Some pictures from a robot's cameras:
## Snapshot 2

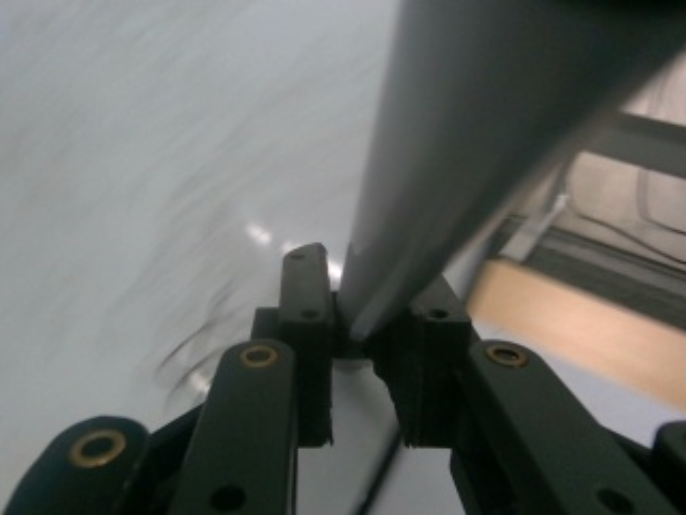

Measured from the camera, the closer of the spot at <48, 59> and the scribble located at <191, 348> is the scribble located at <191, 348>.
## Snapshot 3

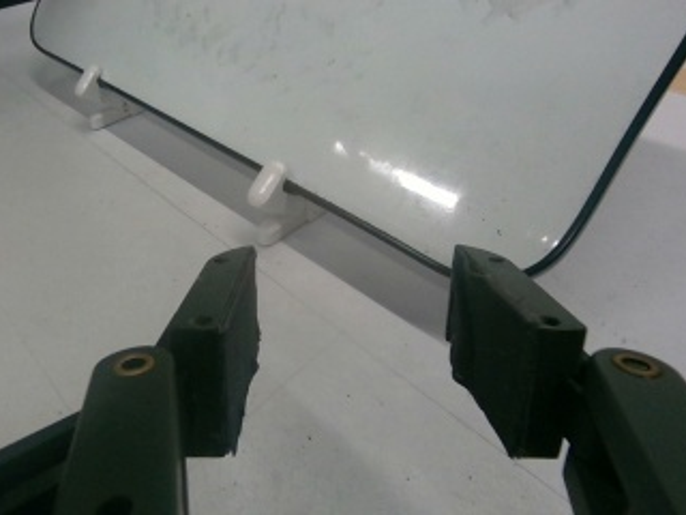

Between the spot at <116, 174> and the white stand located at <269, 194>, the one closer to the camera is the white stand located at <269, 194>.
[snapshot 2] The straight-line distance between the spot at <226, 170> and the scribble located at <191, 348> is 2.3 inches.
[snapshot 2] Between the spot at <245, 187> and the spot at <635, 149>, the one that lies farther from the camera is the spot at <635, 149>.
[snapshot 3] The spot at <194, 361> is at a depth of 2.8 inches.
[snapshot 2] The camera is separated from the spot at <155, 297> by 5.7 inches.
